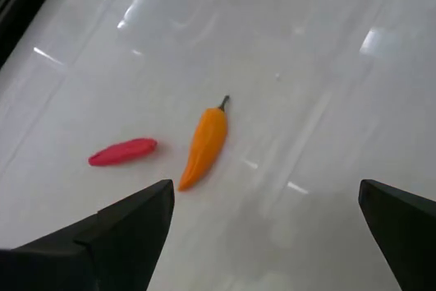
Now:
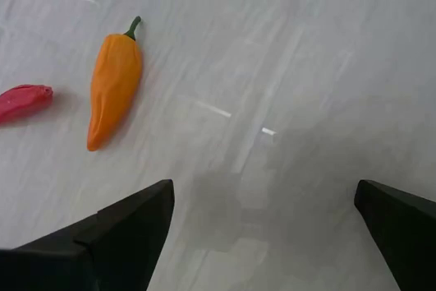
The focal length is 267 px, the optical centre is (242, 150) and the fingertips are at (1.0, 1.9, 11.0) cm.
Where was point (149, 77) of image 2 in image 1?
[230, 140]
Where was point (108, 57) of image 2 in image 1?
[205, 125]
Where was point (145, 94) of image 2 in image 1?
[226, 153]
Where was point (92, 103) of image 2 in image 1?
[189, 158]
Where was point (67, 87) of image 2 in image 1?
[167, 141]
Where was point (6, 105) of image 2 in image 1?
[124, 151]
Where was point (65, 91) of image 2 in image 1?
[164, 143]
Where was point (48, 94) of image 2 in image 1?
[155, 146]
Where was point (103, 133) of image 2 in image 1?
[192, 179]
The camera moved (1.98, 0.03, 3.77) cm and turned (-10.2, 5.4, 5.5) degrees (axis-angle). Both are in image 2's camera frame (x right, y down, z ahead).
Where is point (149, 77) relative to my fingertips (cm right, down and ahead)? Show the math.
In image 1: (230, 140)
Lens distortion: small
Corrected for the turn = (230, 140) rotated by (10.2, -5.4, -5.5) degrees = (201, 94)
Shift in x = 201 - 149 = 52 px
Pixels from centre = 201 - 242 = -41 px
Depth = (focal length * move right - pixels from centre * move ahead) / shift = (267 * 1.98 - (-41) * 3.77) / 52 = (528.66 - (-154.57)) / 52 = 683.23 / 52 = 13.1 cm
Right of the camera = (x - centre x) * depth / focal length = (149 - 242) * 13.1 / 267 = -4.6 cm
Down from the camera = (y - centre y) * depth / focal length = (77 - 150) * 13.1 / 267 = -3.6 cm
From the fingertips = (right, down, depth) - fingertips = (-4.6, -3.6, 13.1) - (1.0, 1.9, 11.0) = (-5.6, -5.5, 2.1) cm
Between the fingers? no
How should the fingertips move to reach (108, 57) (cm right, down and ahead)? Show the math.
In image 1: (205, 125)
Lens distortion: small
Corrected for the turn = (205, 125) rotated by (10.2, -5.4, -5.5) degrees = (173, 80)
Shift in x = 173 - 108 = 65 px
Pixels from centre = 173 - 242 = -69 px
Depth = (focal length * move right - pixels from centre * move ahead) / shift = (267 * 1.98 - (-69) * 3.77) / 65 = (528.66 - (-260.13)) / 65 = 788.79 / 65 = 12.1 cm
Right of the camera = (x - centre x) * depth / focal length = (108 - 242) * 12.1 / 267 = -6.1 cm
Down from the camera = (y - centre y) * depth / focal length = (57 - 150) * 12.1 / 267 = -4.2 cm
From the fingertips = (right, down, depth) - fingertips = (-6.1, -4.2, 12.1) - (1.0, 1.9, 11.0) = (-7.1, -6.1, 1.1) cm
Between the fingers? no
